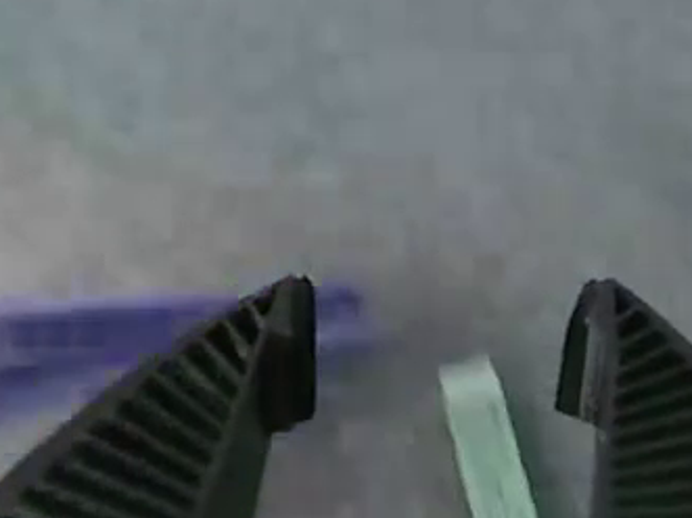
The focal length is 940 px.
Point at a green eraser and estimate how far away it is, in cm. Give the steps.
Location: (488, 485)
Endpoints: (463, 486), (526, 469)
Span in pixels = √((526 - 463)² + (486 - 469)²) = 65 px
True span ≈ 1.7 cm
Depth = focal length · true span / span in pixels = 940 · 1.7 / 65 = 24.6 cm
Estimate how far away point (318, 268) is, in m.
0.322
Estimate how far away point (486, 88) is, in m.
0.351
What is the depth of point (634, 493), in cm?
8.7
